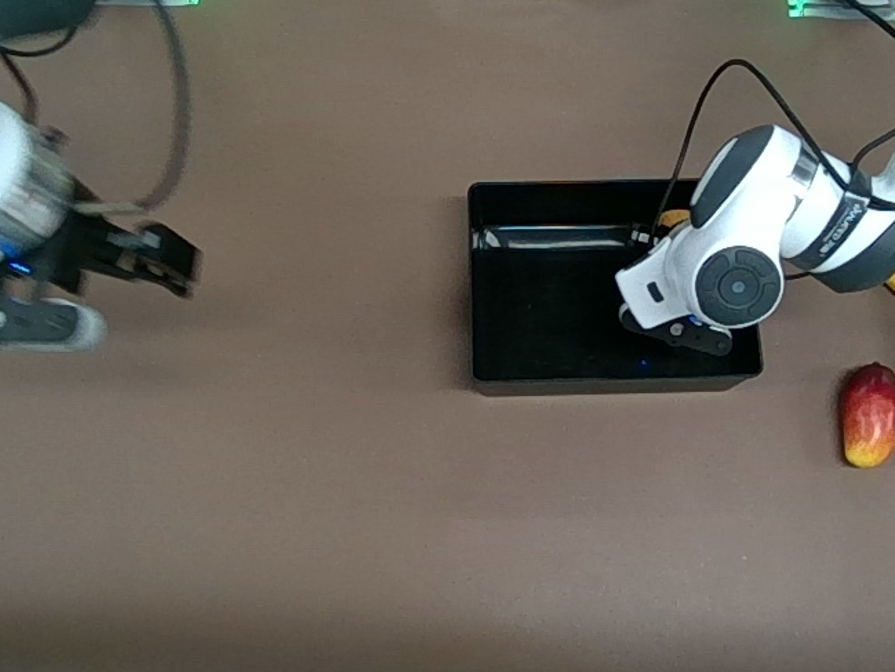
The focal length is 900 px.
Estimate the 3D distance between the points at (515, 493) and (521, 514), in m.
0.025
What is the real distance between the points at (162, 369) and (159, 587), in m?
0.253
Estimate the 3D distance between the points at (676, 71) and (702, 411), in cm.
47.2
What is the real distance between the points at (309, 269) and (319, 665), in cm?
46.6
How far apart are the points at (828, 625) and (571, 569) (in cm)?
28.9
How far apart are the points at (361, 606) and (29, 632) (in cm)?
36.7
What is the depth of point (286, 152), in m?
1.184
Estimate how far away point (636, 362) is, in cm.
109.1
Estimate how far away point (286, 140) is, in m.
1.189
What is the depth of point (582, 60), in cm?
122.6
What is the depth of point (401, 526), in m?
1.029
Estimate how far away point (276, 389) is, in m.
1.081
